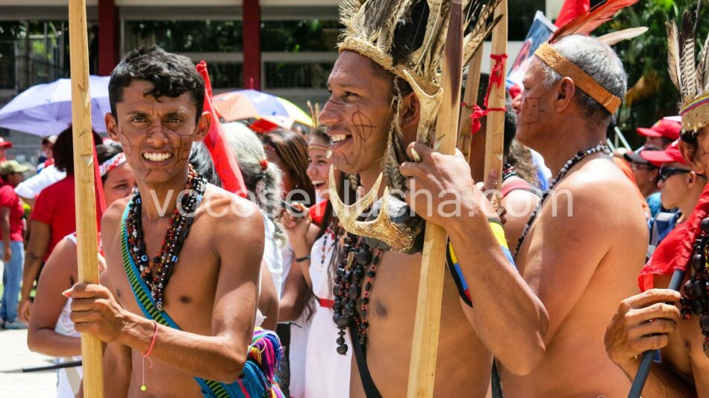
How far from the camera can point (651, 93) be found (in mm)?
22141

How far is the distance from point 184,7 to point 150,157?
16269 mm

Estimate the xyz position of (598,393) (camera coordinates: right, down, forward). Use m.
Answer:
(0.76, 0.60, 2.65)

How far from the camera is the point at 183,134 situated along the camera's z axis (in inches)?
124

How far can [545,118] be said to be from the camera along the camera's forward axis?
9.89ft

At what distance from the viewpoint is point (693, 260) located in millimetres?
2227

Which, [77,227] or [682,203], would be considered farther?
[682,203]

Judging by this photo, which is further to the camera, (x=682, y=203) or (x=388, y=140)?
(x=682, y=203)

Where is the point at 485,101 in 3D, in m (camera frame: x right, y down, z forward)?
(0.47, -0.35, 3.04)

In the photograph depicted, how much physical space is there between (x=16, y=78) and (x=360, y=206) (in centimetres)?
1849

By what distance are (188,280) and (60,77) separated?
17151 millimetres

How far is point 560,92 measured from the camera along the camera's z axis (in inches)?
118

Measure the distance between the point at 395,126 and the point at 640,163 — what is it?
6252 millimetres

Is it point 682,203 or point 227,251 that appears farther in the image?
point 682,203

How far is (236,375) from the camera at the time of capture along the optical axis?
2850 millimetres

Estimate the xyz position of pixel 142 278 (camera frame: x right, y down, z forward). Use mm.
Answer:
(-771, 287, 3096)

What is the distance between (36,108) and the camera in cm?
991

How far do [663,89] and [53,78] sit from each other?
1495 centimetres

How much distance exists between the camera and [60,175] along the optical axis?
8.74m

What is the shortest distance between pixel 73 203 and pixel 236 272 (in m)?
3.97

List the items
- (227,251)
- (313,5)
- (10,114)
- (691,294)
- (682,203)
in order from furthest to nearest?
(313,5) → (10,114) → (682,203) → (227,251) → (691,294)

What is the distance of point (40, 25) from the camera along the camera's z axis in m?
19.1

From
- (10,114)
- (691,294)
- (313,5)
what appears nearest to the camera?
(691,294)
